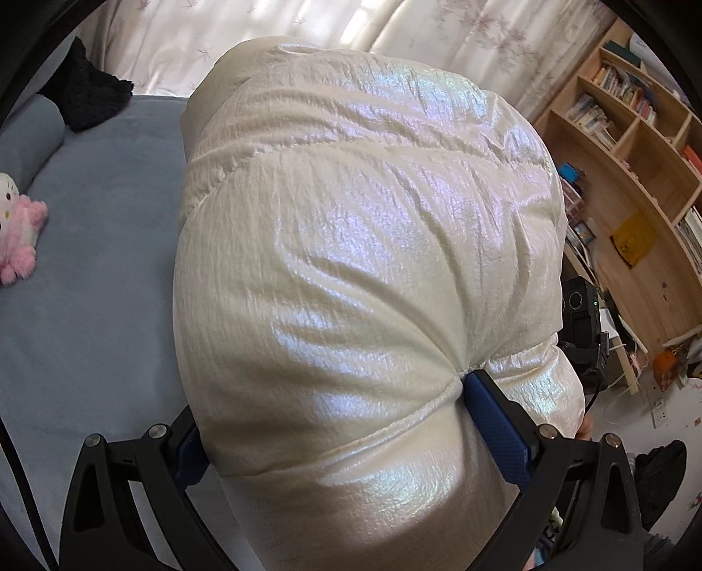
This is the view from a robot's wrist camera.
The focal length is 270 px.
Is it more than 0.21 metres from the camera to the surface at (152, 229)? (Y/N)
Y
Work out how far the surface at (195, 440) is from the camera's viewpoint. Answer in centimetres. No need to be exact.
7 centimetres
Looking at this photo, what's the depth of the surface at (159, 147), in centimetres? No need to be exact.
41 centimetres
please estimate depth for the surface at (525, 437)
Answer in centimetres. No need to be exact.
7 centimetres
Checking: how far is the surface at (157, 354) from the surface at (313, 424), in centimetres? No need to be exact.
30 centimetres
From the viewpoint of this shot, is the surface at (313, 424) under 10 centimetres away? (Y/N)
Y
